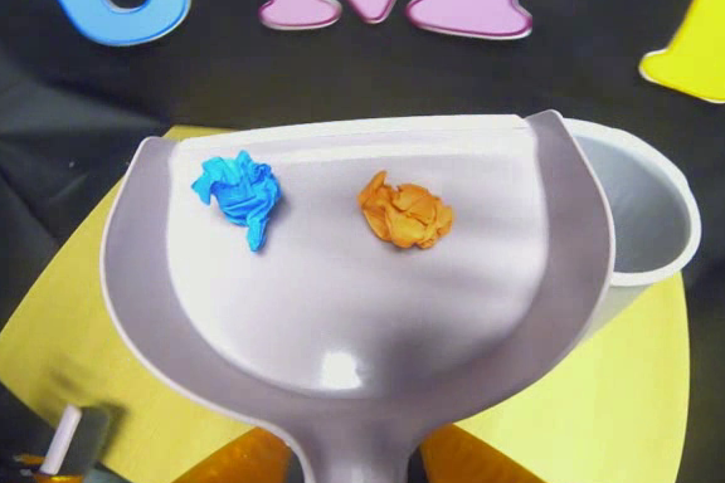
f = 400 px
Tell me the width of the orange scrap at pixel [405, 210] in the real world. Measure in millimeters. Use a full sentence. The real width of the orange scrap at pixel [405, 210] is roughly 42mm.
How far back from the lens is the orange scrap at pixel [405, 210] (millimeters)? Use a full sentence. From where the picture was taken, the orange scrap at pixel [405, 210] is about 166mm away.
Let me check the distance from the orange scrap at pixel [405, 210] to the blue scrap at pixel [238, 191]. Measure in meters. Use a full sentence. Going straight from the orange scrap at pixel [405, 210] to the blue scrap at pixel [238, 191] covers 0.075m.
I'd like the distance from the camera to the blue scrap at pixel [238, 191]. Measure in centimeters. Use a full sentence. The distance between the lens and the blue scrap at pixel [238, 191] is 17.6cm.
